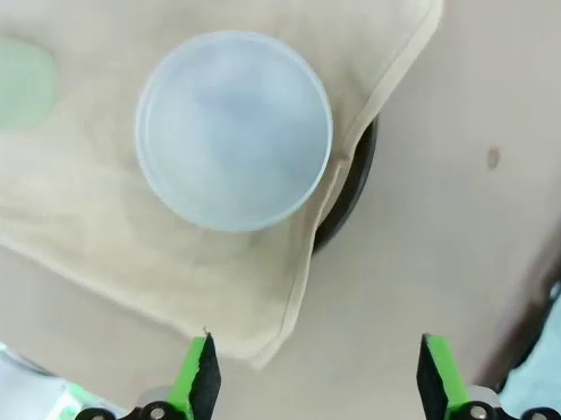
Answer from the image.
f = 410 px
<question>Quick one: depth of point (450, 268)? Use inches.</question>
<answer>11.6 inches.</answer>
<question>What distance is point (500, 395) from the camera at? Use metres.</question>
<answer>0.285 metres.</answer>
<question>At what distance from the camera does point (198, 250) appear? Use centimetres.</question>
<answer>30.7 centimetres.</answer>
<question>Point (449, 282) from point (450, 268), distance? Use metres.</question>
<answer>0.012 metres.</answer>
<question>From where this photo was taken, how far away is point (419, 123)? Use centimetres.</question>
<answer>26.9 centimetres.</answer>
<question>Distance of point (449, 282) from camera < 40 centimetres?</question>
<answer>Yes.</answer>
